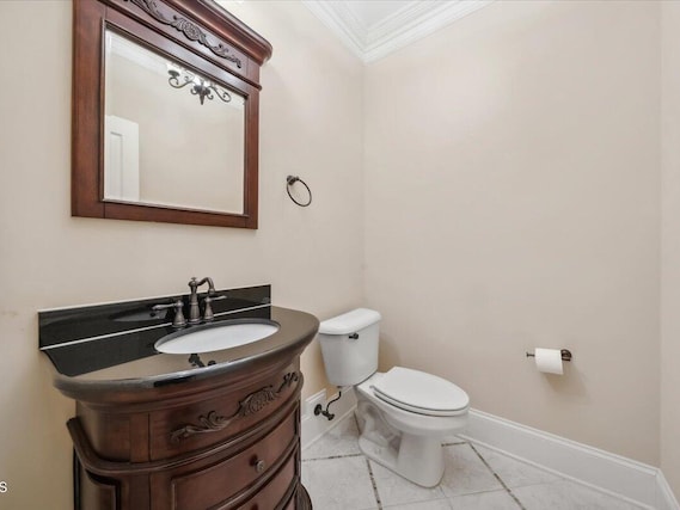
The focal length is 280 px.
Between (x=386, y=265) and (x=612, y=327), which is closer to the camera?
(x=612, y=327)

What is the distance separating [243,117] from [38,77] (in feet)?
2.07

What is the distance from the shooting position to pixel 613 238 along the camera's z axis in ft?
4.00

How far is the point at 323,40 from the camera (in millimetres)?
1681

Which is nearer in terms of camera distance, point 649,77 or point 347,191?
point 649,77

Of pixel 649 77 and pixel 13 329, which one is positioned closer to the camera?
pixel 13 329

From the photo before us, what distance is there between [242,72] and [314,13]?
0.76m

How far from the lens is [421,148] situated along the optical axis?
178cm

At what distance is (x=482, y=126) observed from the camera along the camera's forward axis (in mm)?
1555

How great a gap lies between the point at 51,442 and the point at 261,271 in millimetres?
827

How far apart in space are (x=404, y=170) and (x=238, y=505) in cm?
180

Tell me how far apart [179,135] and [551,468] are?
2309 millimetres

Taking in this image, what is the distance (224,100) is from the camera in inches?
47.3

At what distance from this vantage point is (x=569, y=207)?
1.32 meters

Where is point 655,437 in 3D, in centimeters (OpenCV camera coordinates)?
(138, 80, 116)

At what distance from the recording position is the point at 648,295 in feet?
3.80

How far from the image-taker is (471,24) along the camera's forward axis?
1584 millimetres

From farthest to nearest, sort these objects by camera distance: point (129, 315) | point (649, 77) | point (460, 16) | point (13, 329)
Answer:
1. point (460, 16)
2. point (649, 77)
3. point (129, 315)
4. point (13, 329)

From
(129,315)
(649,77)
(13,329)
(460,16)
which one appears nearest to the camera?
(13,329)

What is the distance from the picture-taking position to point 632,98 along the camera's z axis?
1.18 metres

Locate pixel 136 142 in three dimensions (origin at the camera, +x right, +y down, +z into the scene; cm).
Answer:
(-69, -39, 97)

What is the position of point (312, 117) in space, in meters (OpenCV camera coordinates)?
(-0.16, -0.80, 1.62)

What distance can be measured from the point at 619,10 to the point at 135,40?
6.51 ft
